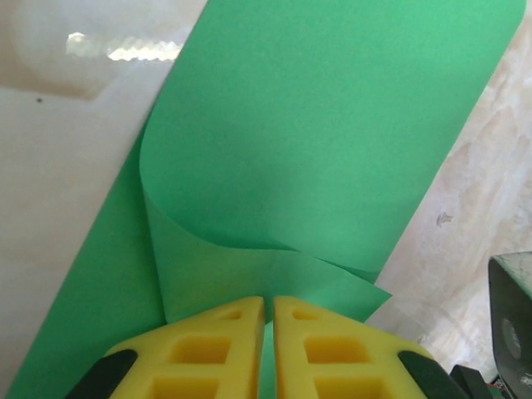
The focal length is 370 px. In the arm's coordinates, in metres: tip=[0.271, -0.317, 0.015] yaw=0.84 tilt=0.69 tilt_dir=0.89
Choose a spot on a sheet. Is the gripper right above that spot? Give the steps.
Sheet: pixel (344, 111)
Going straight down, the gripper lands at: (264, 309)
Gap right in the picture ≈ 0.024 m
Gap up in the picture ≈ 0.048 m
Picture right, in the arm's axes = (cos(yaw), sin(yaw)) = (cos(0.84), sin(0.84)) = (0.667, 0.745)
Picture up, in the arm's axes = (-sin(yaw), cos(yaw)) = (-0.745, 0.667)
Move = gap right · picture right + gap up · picture up = 0.024 · (0.667, 0.745) + 0.048 · (-0.745, 0.667) = (-0.020, 0.050) m
Goal = tip + move = (0.271, -0.317) + (-0.020, 0.050) = (0.251, -0.267) m
Length of the move = √((-0.020)² + 0.050²) = 0.054 m
Lined up (within 0.02 m)? 0.054 ≥ 0.02, so no
